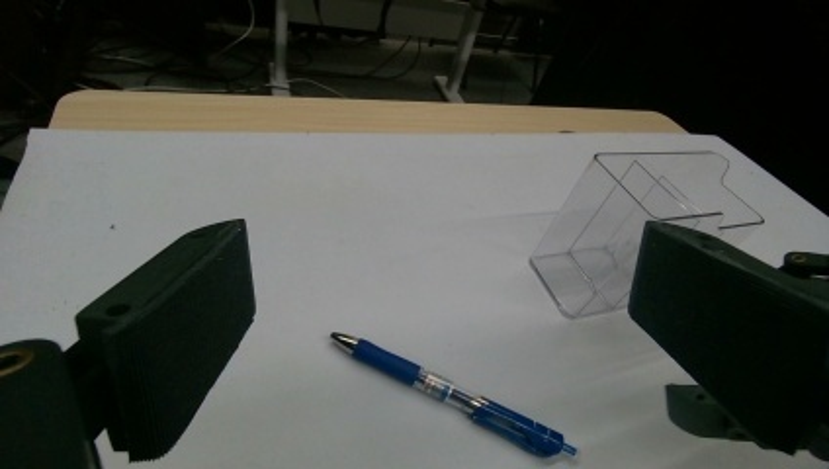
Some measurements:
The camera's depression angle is 43 degrees.
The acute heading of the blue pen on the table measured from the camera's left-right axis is 22 degrees.
